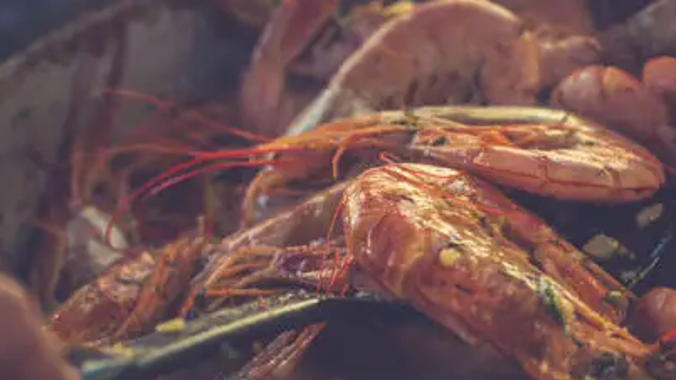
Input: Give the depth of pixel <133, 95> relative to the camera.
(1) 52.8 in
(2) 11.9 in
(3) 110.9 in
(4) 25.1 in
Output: (4)
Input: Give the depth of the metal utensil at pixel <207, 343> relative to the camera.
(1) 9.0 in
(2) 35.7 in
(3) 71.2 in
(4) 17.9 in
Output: (4)
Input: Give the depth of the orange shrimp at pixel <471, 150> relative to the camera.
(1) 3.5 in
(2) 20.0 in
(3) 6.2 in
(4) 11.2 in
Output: (2)
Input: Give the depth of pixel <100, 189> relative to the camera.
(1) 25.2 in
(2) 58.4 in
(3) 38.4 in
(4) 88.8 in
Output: (1)
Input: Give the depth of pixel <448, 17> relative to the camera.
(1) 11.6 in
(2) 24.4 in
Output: (2)
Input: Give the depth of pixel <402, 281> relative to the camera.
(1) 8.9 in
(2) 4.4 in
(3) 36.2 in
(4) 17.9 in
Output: (4)
